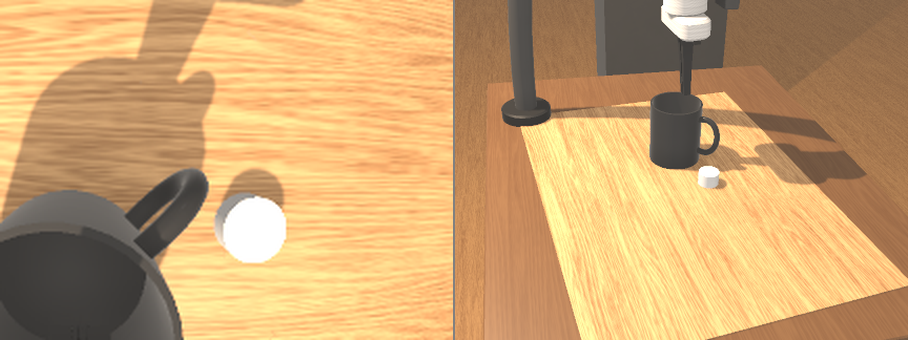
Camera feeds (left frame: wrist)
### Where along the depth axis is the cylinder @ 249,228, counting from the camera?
Approx. 250 mm.

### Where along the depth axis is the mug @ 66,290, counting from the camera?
Approx. 245 mm.

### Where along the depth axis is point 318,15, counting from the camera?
Approx. 276 mm.

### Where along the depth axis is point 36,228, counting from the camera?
Approx. 147 mm.

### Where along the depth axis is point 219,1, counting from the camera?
Approx. 261 mm.

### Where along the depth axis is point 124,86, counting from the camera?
Approx. 251 mm.

